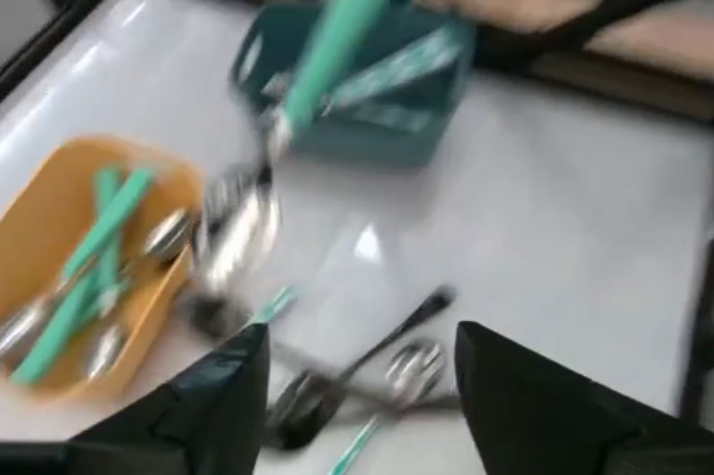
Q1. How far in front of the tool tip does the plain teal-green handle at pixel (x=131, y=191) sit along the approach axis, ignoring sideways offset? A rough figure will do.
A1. ~30 cm.

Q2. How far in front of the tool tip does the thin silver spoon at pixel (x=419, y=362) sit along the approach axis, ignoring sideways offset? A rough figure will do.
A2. ~22 cm.

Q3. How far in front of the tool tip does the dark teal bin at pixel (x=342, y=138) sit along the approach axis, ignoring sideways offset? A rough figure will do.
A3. ~35 cm.

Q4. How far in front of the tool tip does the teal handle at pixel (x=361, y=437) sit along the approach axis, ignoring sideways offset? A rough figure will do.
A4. ~19 cm.

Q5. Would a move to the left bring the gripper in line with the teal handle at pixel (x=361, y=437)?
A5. No.

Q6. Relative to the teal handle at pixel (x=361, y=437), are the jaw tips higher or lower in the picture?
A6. Higher.

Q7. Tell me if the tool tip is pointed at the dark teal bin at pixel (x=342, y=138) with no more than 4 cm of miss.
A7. Yes.

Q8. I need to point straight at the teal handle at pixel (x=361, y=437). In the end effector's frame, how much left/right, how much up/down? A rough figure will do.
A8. Right: 3 cm, down: 18 cm.

